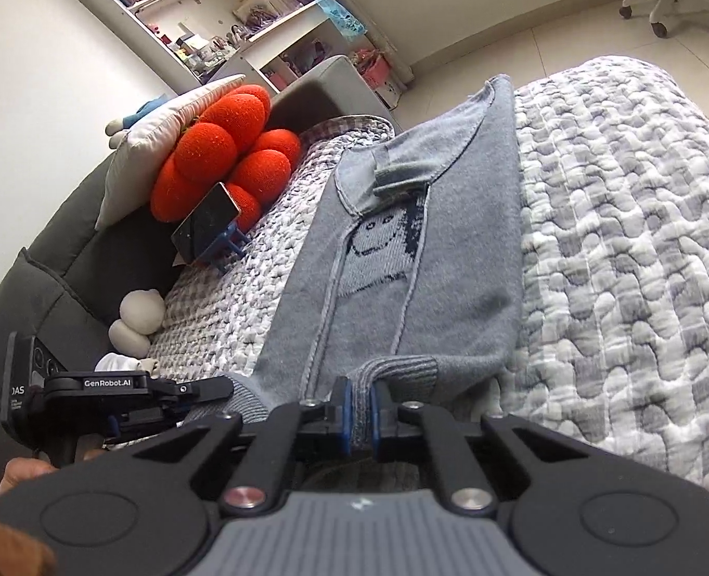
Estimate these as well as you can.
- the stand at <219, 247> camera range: 0.67 meters.
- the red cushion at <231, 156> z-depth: 0.73 meters.
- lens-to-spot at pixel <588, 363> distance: 0.18 meters.
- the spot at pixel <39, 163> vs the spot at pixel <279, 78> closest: The spot at pixel <39, 163>.
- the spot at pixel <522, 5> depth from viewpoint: 1.54 meters.
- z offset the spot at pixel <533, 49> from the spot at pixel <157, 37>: 0.22 meters.
